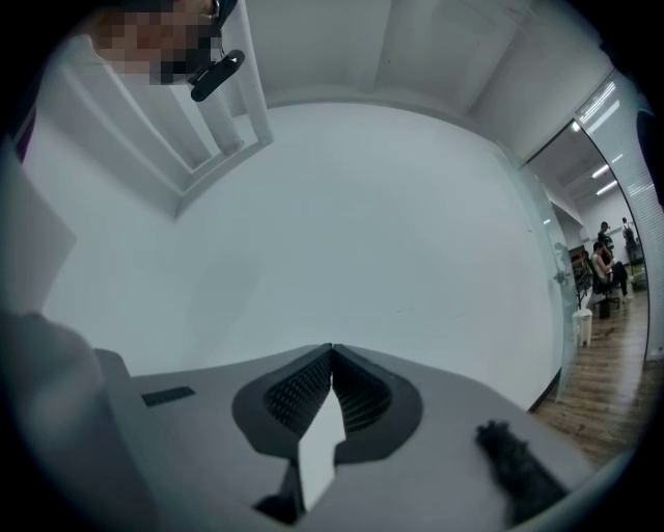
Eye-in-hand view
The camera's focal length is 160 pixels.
Taking the spot at pixel <298, 294> as the reference, the spot at pixel <313, 196> is farther away by 3.8 in.
The distance of the spot at pixel <298, 248> from the spot at pixel <355, 277> is about 9.4 in.
Looking through the camera, the spot at pixel <298, 248> is about 22.9 in away.
Relative to the camera, the spot at pixel <265, 257> sits at a depth of 22.4 in.
The photo places the spot at pixel <203, 327> at a depth of 19.4 in.
From where the picture was taken, the spot at pixel <355, 277> is about 22.2 in away.
The spot at pixel <244, 240> lies at roughly 22.9 in from the camera.
